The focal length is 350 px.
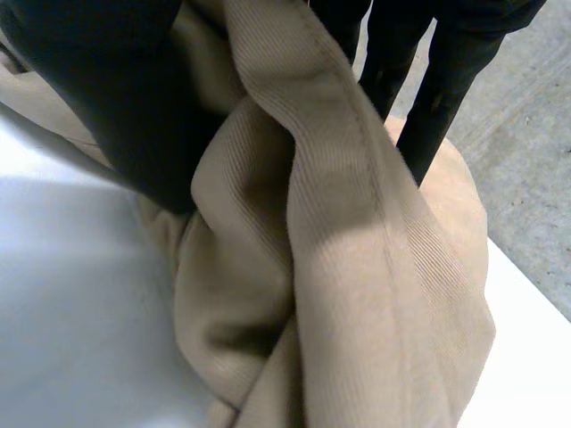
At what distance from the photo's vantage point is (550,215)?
0.478m

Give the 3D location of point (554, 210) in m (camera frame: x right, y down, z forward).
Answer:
(0.371, 0.000, 0.474)

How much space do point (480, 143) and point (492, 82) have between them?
0.093 metres

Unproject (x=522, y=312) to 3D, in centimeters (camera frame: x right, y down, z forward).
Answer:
(22.3, 9.4, 32.3)

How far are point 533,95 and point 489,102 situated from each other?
5.6cm

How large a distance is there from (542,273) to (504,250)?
54mm

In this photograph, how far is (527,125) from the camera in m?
0.499

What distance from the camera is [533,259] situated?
0.487 m

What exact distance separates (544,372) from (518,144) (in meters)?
0.371

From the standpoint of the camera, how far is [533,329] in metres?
0.305

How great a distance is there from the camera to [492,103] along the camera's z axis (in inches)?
20.87

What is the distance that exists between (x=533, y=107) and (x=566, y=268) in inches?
8.97

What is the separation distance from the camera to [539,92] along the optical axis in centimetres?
49.2

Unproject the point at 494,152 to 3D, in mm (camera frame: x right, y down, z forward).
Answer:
(320, -89, 525)

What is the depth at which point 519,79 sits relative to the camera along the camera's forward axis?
508 millimetres

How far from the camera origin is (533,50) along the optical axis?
49.9 centimetres

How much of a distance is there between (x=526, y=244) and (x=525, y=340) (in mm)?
281

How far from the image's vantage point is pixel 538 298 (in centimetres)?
42.8
